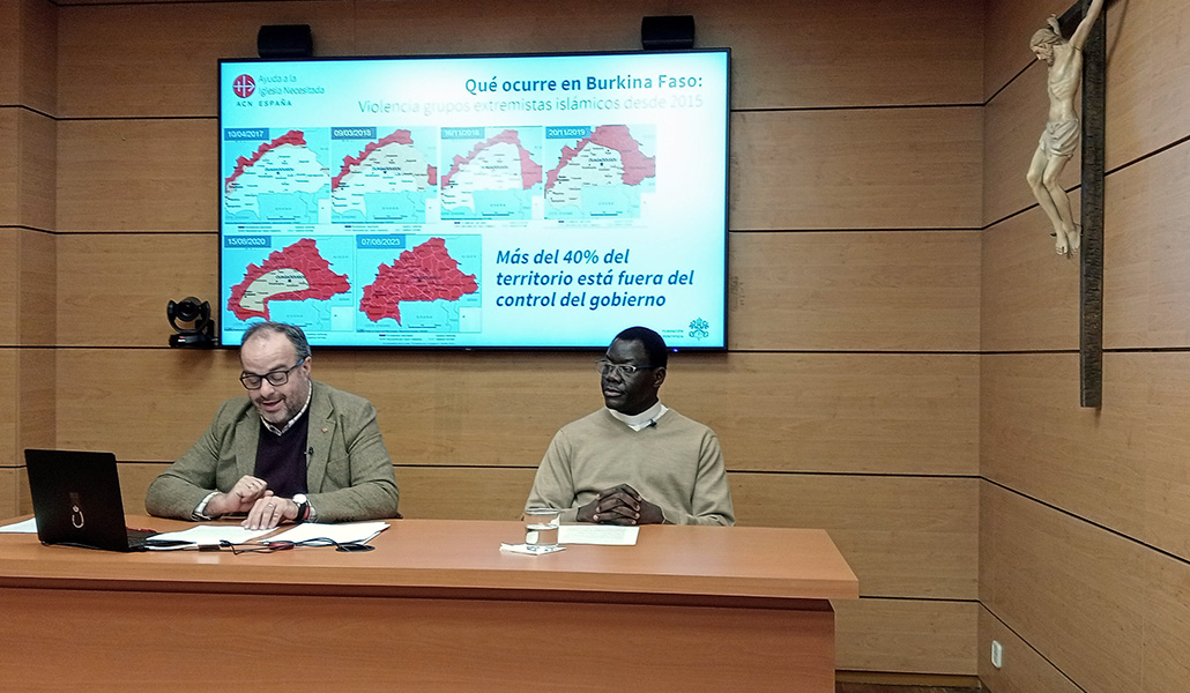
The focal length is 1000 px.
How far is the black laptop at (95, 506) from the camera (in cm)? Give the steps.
Endpoints: (37, 534), (156, 534)
True size ≈ 30.1 cm
Size in pixels = 156 - 37 = 119 px
Distance from the camera = focal length × true size / size in pixels = 1000 × 30.1 / 119 = 252.9 cm
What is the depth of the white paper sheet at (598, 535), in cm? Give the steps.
Endpoints: (557, 534), (638, 535)
True size ≈ 21.8 cm
Size in pixels = √((638 - 557)² + (535 - 534)²) = 81 px
Distance from the camera = focal length × true size / size in pixels = 1000 × 21.8 / 81 = 269.1 cm
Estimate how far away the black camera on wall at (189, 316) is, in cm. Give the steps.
Endpoints: (192, 296), (192, 348)
True size ≈ 22.9 cm
Size in pixels = 348 - 296 = 52 px
Distance from the camera = focal length × true size / size in pixels = 1000 × 22.9 / 52 = 440.4 cm
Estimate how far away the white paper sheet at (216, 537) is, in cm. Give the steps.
Endpoints: (147, 539), (271, 530)
True size ≈ 34.1 cm
Size in pixels = √((271 - 147)² + (539 - 530)²) = 124 px
Distance from the camera = focal length × true size / size in pixels = 1000 × 34.1 / 124 = 275.0 cm
